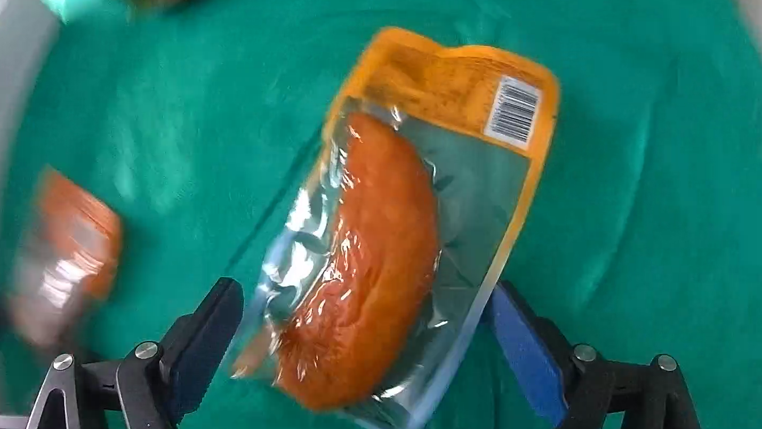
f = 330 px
Not the length, the width: how wide is the plastic bag @ (386, 261) (meters)? A rough figure will do. Number only.
0.08

Estimate the distance between the camera and the plastic bag @ (386, 261). (in meters) A rough figure will do. Number only.
0.09

